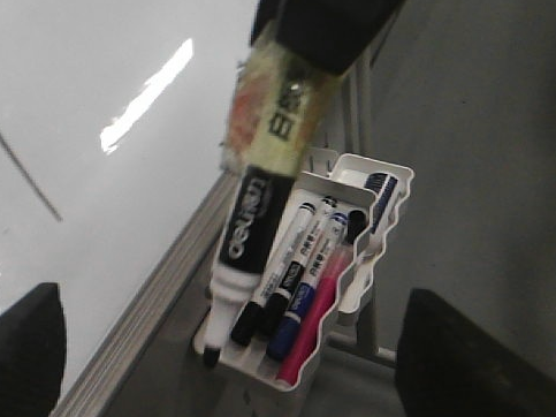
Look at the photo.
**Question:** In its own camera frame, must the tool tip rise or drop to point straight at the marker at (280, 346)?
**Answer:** down

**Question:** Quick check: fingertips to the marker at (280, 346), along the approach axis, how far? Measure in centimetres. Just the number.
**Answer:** 25

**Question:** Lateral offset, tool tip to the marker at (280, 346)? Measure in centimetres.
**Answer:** right by 4

